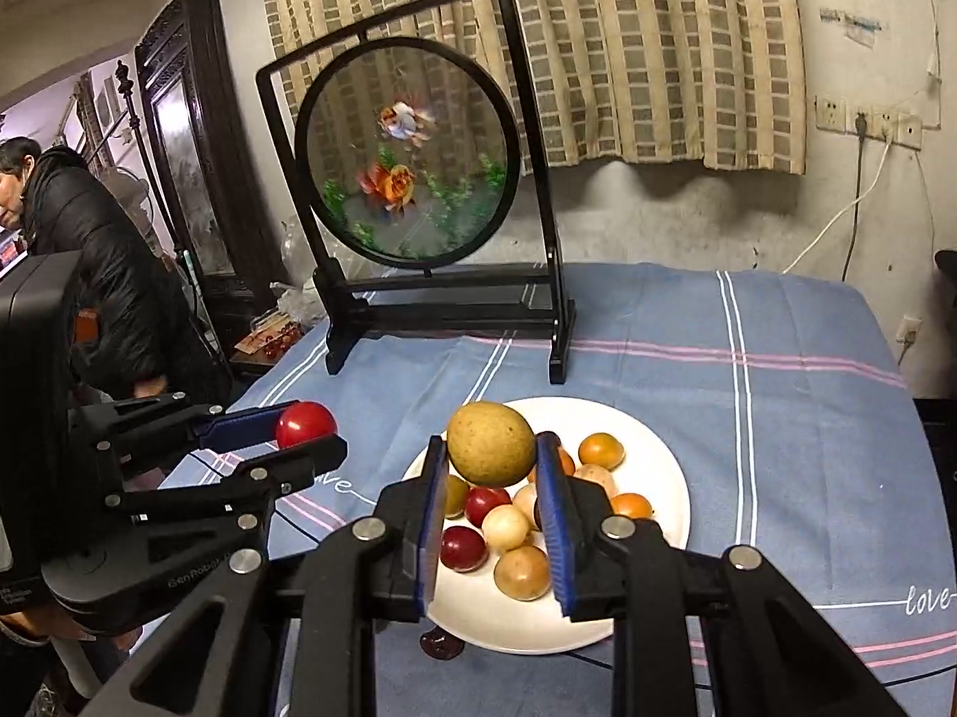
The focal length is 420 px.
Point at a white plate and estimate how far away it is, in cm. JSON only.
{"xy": [467, 607], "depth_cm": 28.6}
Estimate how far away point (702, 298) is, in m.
0.535
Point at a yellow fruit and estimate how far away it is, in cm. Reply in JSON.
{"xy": [491, 440], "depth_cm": 11.6}
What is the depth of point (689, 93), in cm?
75.8
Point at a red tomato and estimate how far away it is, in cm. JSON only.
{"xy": [303, 421], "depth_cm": 17.5}
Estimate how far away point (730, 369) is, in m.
0.422
